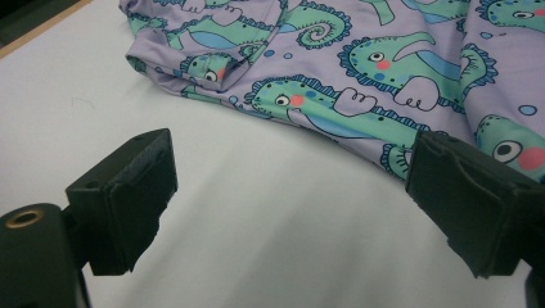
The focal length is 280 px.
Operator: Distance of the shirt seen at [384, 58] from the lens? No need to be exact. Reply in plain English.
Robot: Approximately 18 cm.
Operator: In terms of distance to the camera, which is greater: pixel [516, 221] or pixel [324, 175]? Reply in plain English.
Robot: Pixel [324, 175] is farther.
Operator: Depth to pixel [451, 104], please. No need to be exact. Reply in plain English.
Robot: It's roughly 14 cm from the lens.
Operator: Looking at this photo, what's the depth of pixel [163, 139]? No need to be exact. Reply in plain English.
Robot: 9 cm.
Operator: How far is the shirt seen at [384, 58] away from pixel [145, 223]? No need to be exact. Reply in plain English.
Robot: Estimated: 17 cm.
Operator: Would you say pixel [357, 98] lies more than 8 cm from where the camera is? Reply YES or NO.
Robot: YES.
